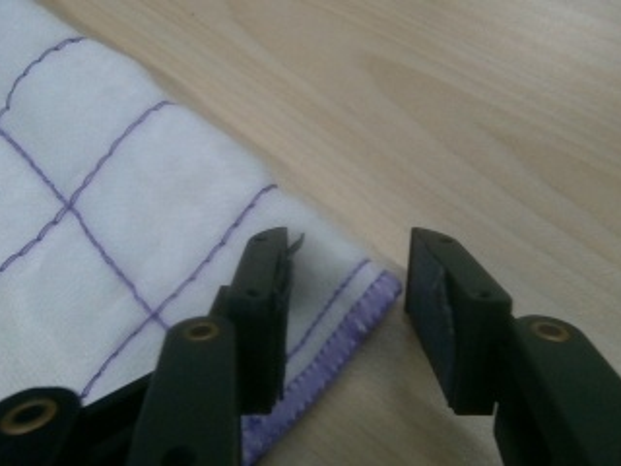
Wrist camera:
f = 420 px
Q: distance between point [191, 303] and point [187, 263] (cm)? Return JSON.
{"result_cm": 1.0}
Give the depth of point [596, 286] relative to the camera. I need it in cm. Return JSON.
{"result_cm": 11.2}
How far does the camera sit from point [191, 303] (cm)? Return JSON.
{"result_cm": 9.6}
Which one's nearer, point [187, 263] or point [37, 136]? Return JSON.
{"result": "point [187, 263]"}
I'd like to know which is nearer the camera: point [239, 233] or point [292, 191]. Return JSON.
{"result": "point [239, 233]"}
